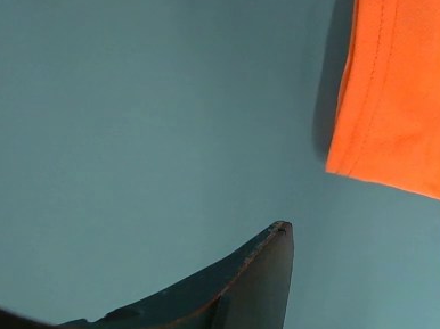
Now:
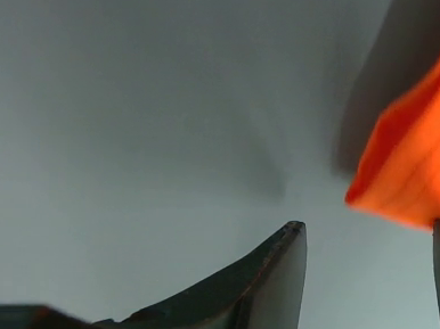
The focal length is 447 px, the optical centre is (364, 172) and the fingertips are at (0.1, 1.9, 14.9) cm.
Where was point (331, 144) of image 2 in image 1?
[309, 131]
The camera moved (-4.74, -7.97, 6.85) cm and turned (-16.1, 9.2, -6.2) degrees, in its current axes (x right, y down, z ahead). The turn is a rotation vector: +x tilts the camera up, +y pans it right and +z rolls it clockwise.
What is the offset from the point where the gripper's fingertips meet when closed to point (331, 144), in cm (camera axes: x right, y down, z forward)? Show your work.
In image 1: (309, 131)
Lens distortion: small
With the camera's turn undone = (309, 131) rotated by (16.1, -9.2, 6.2) degrees = (239, -17)
Parallax in y = -17 - 144 = -161 px
Pixels from centre = -17 - 172 = -189 px
Depth = (focal length * move down - pixels from centre * move ahead) / parallax = (447 * (-7.97) - (-189) * 6.85) / (-161) = (-3562.59 - (-1294.65)) / (-161) = -2267.94 / (-161) = 14.1 cm
Right of the camera = (x - centre x) * depth / focal length = (331 - 364) * 14.1 / 447 = -1.0 cm
Down from the camera = (y - centre y) * depth / focal length = (144 - 172) * 14.1 / 447 = -0.9 cm
From the fingertips = (right, down, depth) - fingertips = (-1.0, -0.9, 14.1) - (0.1, 1.9, 14.9) = (-1.1, -2.8, -0.8) cm
Between the fingers? no
